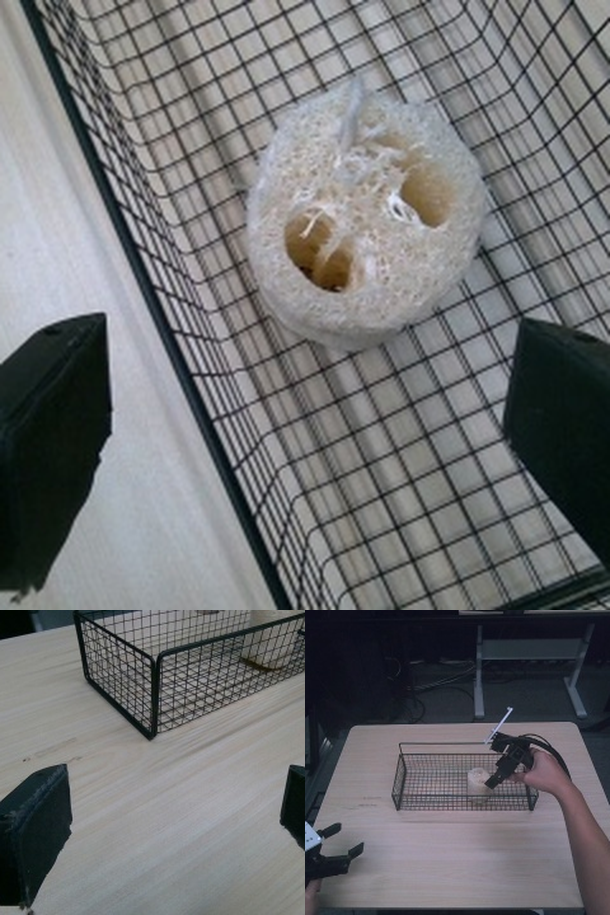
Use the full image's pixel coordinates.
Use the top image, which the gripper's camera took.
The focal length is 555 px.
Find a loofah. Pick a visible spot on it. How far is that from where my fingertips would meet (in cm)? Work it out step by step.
Where the fingertips would meet: at (297, 337), depth ≈ 11.2 cm
Loofah: at (364, 250), depth ≈ 14.2 cm
Forward = object depth - fingertip depth = 14.2 - 11.2 = 3.0 cm
Right of the fingertips ≈ 2.0 cm
Down from the fingertips ≈ -2.0 cm
Straight-line distance = √(forward² + right² + down²) = √(3.0² + 2.0² + (-2.0)²) = 4.1 cm
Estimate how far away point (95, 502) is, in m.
0.224
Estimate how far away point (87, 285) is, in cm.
23.4
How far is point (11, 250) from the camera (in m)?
0.240
